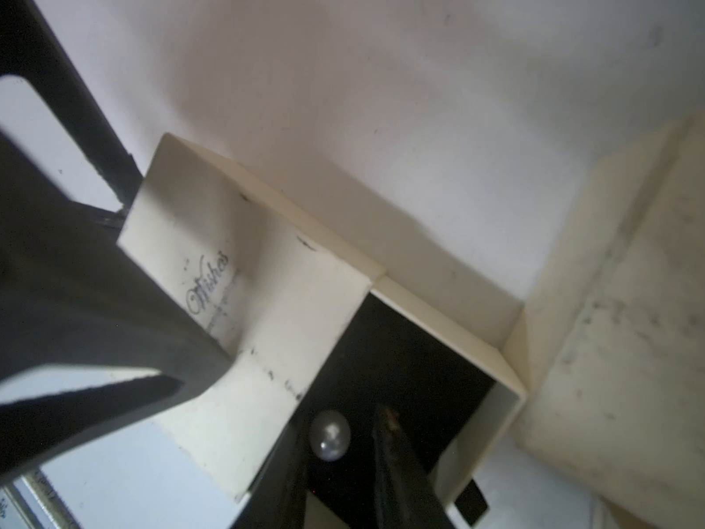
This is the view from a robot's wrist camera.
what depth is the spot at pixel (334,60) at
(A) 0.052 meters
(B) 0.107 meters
B
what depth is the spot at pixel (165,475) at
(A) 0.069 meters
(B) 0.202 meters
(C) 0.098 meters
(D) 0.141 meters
D
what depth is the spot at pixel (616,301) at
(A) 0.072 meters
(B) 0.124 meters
A
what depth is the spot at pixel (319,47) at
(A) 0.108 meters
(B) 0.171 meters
A
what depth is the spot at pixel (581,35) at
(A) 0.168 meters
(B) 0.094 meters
B
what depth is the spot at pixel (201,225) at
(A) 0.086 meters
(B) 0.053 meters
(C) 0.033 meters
A
